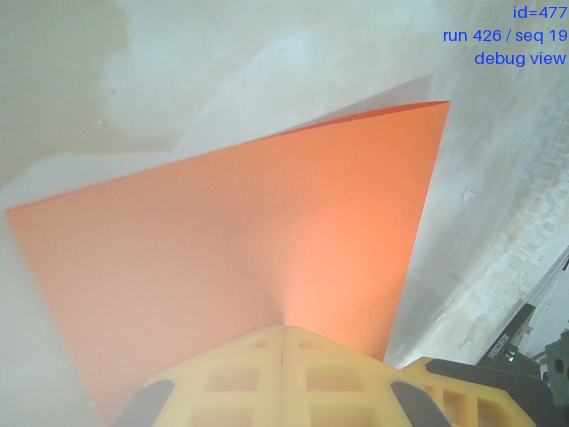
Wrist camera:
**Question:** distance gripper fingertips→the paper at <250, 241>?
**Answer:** 3.7 centimeters

